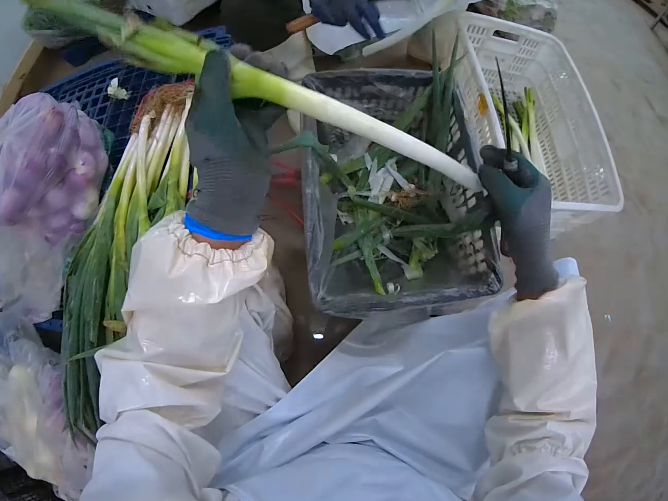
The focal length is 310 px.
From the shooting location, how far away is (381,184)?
750mm

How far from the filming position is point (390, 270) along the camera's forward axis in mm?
717

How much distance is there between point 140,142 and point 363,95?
0.55 meters

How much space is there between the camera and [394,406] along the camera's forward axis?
0.37 m

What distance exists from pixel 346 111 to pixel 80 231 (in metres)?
0.81

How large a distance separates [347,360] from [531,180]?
15.53 inches

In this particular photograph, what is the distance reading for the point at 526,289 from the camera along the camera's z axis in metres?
0.29

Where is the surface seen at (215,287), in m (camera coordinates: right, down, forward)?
(-0.090, 0.029, 0.227)

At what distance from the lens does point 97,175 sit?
2.049 feet

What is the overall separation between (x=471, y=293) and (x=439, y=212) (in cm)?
26.2

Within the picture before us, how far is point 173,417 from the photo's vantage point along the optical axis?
0.797 ft

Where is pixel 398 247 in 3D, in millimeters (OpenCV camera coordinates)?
(159, -8, 771)

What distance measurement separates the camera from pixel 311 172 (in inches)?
22.51

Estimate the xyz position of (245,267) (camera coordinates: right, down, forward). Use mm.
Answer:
(-73, 14, 250)

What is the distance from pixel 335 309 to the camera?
0.51 m

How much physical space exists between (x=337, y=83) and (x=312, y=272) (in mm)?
411

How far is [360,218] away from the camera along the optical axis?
2.444 feet
